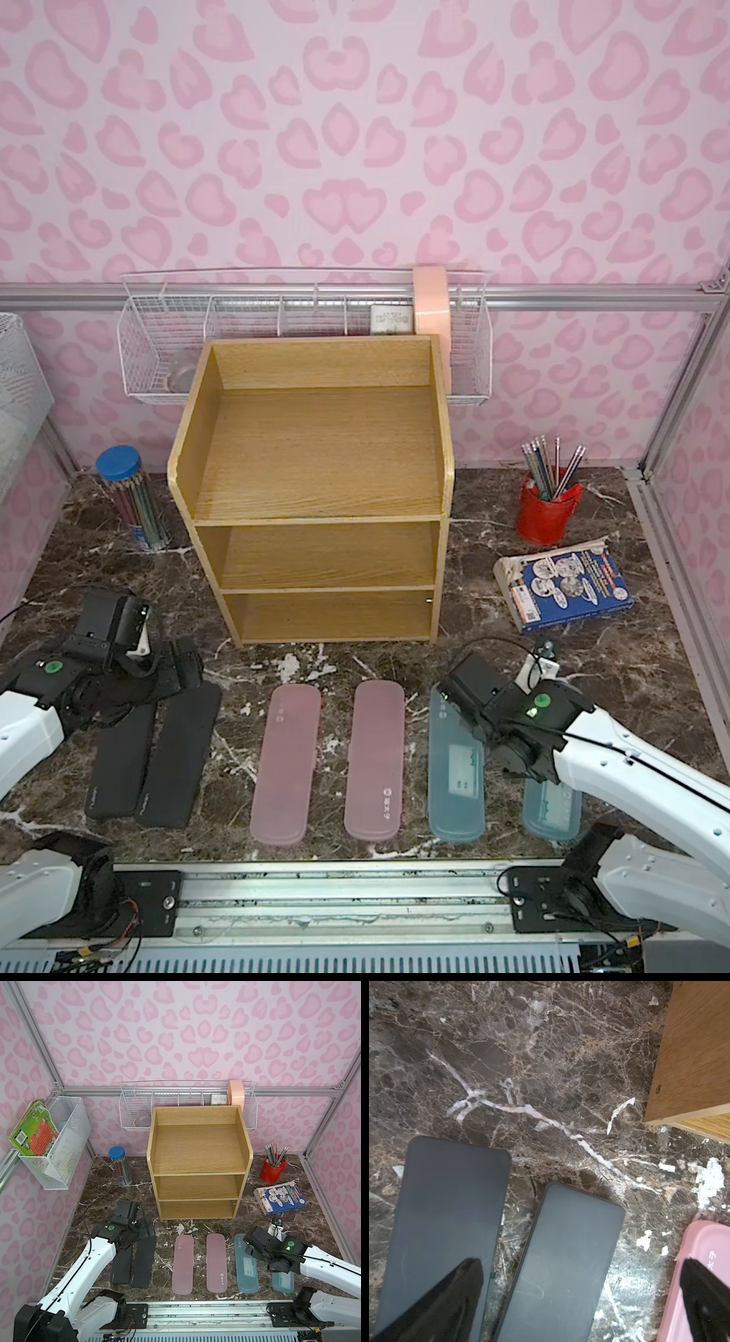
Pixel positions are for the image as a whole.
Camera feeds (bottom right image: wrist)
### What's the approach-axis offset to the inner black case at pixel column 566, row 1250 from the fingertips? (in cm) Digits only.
5.3

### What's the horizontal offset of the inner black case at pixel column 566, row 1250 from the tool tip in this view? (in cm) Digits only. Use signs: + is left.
1.1

